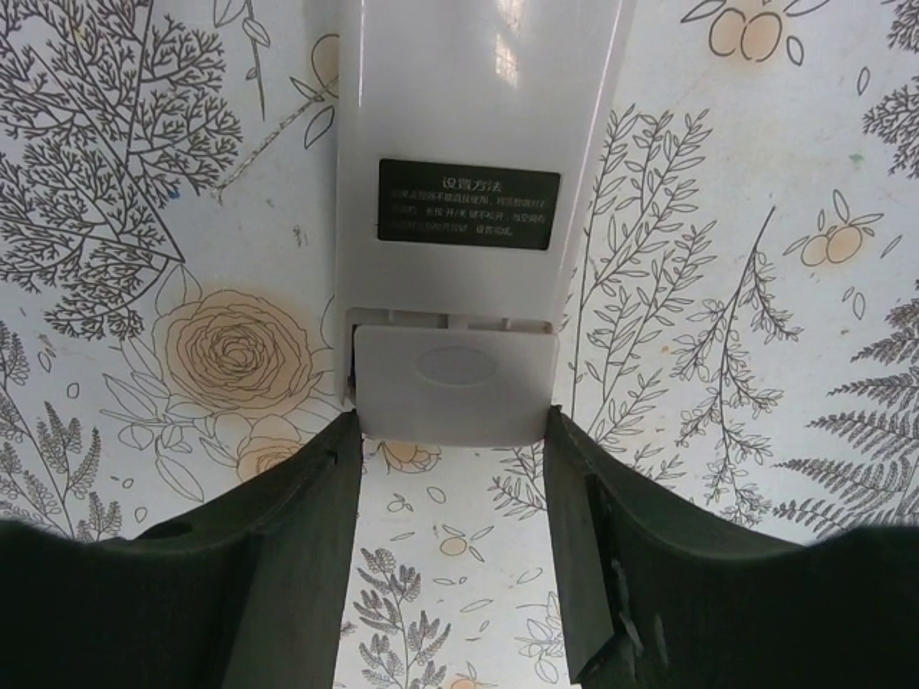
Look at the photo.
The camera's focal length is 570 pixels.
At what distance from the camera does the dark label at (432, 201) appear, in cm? It's 11.7 cm away.
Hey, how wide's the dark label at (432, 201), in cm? Approximately 1.6 cm.
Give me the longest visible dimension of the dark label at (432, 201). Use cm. It comes to about 3.7 cm.
